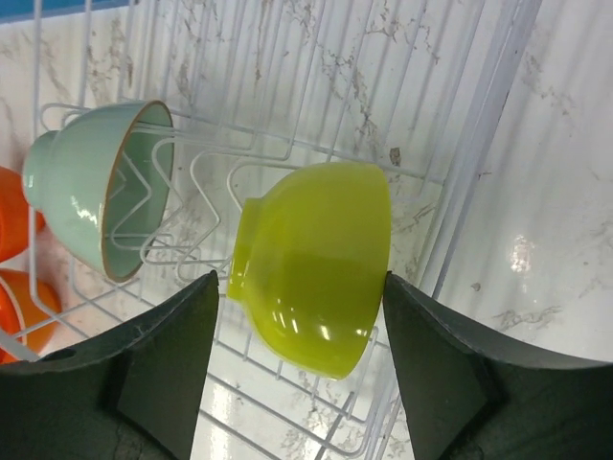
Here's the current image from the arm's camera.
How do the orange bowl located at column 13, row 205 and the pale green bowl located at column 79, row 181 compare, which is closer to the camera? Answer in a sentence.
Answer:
From the camera's viewpoint, the closer of the orange bowl located at column 13, row 205 and the pale green bowl located at column 79, row 181 is the pale green bowl.
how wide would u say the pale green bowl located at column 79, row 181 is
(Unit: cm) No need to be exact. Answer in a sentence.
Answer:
The real-world width of the pale green bowl located at column 79, row 181 is close to 10 centimeters.
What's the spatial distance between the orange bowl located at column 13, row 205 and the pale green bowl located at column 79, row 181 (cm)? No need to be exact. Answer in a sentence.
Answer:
The distance of the orange bowl located at column 13, row 205 from the pale green bowl located at column 79, row 181 is about 24 centimeters.
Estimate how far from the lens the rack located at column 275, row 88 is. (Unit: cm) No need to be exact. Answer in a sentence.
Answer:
The rack located at column 275, row 88 is at a depth of 27 centimeters.
